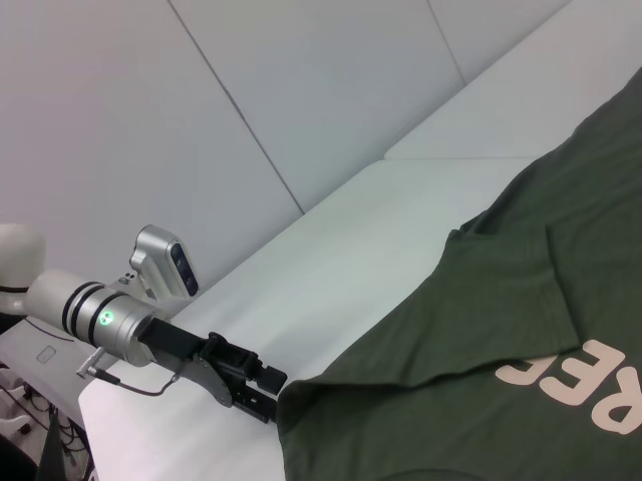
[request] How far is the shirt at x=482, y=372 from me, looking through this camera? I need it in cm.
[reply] The shirt at x=482, y=372 appears at a camera distance of 45.6 centimeters.
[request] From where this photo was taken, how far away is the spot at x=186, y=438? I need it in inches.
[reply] Measured from the camera, the spot at x=186, y=438 is 24.5 inches away.
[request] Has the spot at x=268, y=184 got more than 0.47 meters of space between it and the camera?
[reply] Yes
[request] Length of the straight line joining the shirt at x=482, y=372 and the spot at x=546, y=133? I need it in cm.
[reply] distance from the shirt at x=482, y=372 to the spot at x=546, y=133 is roughly 40.7 centimeters
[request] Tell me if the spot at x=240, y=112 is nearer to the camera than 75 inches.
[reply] Yes
